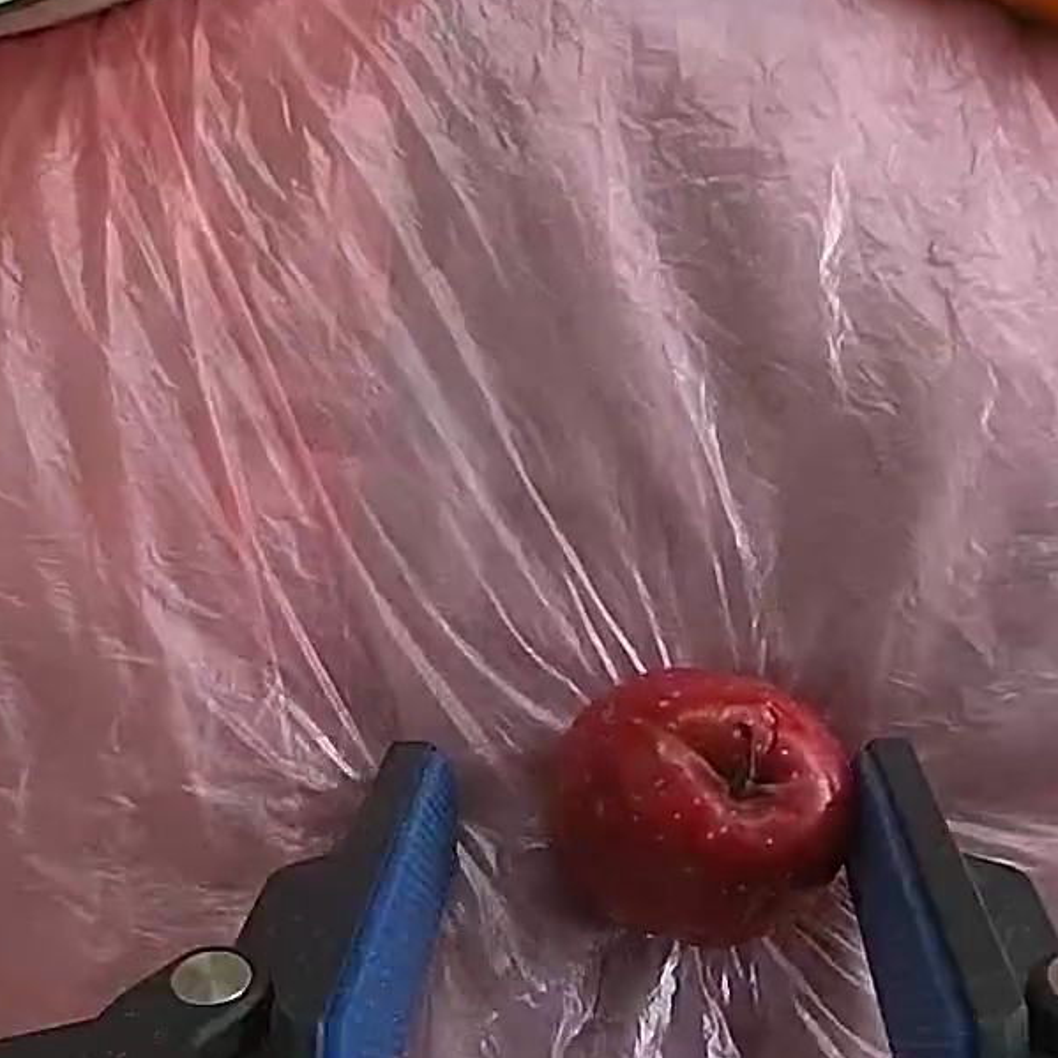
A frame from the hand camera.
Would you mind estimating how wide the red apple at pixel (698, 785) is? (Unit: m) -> Around 0.03 metres across.
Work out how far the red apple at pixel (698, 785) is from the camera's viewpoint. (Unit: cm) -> That's 10 centimetres.
